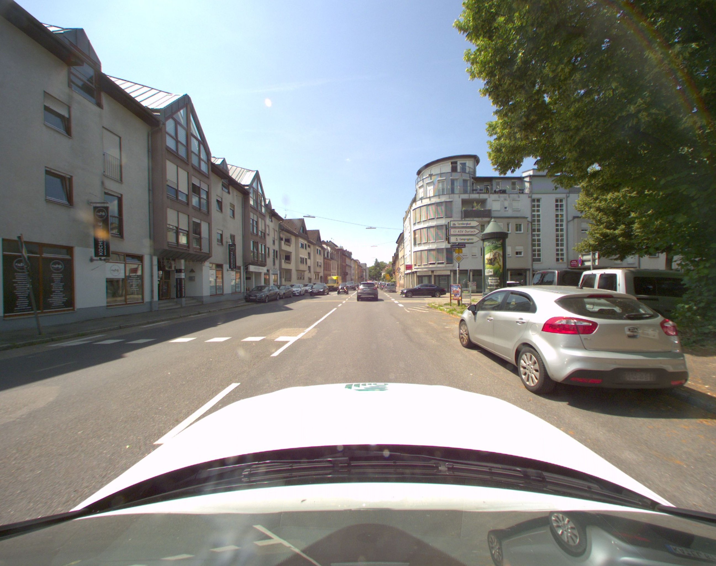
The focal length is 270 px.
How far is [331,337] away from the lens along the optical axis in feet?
24.0

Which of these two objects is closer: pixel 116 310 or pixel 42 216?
pixel 42 216

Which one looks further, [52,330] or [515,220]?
[515,220]

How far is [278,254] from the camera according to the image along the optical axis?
128 feet

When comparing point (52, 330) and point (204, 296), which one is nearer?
point (52, 330)

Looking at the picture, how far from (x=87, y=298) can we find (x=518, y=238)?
121ft

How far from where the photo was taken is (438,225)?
3243cm

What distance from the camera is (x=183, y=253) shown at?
17.0m

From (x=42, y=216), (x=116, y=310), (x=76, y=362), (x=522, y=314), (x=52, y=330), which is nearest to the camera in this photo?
(x=522, y=314)

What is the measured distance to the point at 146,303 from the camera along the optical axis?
1466cm

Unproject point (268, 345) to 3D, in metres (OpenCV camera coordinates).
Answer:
(-2.22, 1.49, 6.34)

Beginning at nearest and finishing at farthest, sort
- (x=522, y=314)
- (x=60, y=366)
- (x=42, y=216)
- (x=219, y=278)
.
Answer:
(x=522, y=314) → (x=60, y=366) → (x=42, y=216) → (x=219, y=278)

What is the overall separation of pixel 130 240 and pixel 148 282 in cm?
244

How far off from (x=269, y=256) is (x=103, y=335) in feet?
89.1

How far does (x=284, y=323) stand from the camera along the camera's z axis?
32.9ft

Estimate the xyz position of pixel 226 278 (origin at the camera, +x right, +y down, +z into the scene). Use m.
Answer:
(-11.96, -0.22, 23.46)

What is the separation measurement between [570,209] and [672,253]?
107 feet

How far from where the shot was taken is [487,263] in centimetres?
1742

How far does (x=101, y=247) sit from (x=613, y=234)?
97.1ft

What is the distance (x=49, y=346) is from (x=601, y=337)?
473 inches

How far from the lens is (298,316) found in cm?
1195

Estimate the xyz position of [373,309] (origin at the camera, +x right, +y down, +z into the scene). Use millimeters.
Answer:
(579, 1536, 14753)

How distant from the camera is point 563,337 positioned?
334cm
